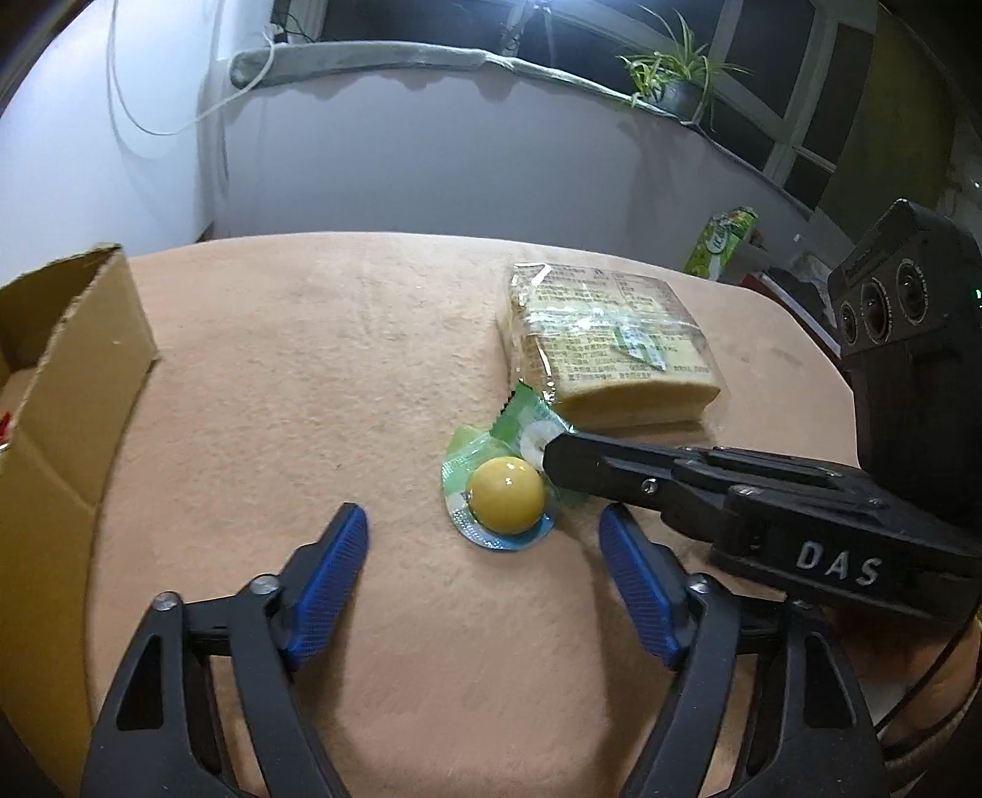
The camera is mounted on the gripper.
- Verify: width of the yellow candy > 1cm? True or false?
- true
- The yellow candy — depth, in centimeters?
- 12.7cm, roughly.
